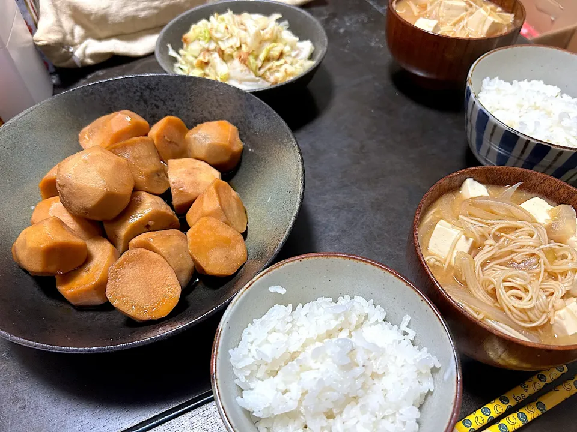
Give the 3D distance separating the simmered taro root at (94,183) and the shredded cabbage at (243,51). Report lengths in cm. Answer: Just about 24.6cm.
Planning a pinch grasp on the tofu cube at (447,240): how wide is it, in cm? Answer: Close to 2.5cm.
How far away from the viewer does the sliced onion in soup at (495,209) sit, in cm? Answer: Around 35.4cm.
How much does the shredded cabbage measure along its longest side, in cm? Answer: It's 14.0cm long.
Width of the simmered taro root at (94,183) please. Report lengths in cm. Answer: About 4.9cm, judging by the image.
Which has the larger depth value, the shredded cabbage or the simmered taro root at (94,183)? Answer: the shredded cabbage
